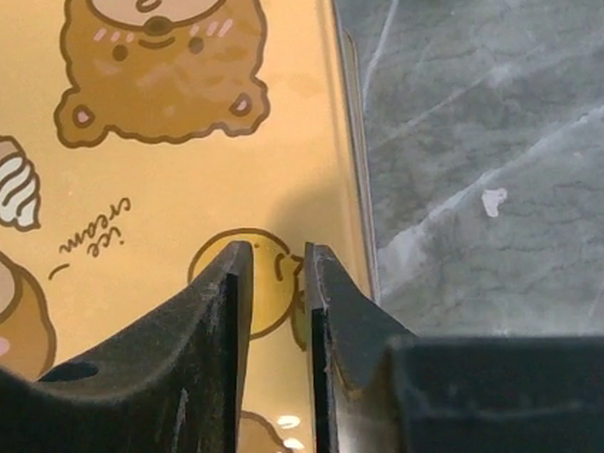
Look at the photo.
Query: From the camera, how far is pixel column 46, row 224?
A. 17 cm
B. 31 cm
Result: A
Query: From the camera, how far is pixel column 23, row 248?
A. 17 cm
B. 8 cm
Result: A
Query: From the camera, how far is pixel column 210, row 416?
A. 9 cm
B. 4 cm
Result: A
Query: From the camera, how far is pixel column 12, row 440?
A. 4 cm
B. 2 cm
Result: A
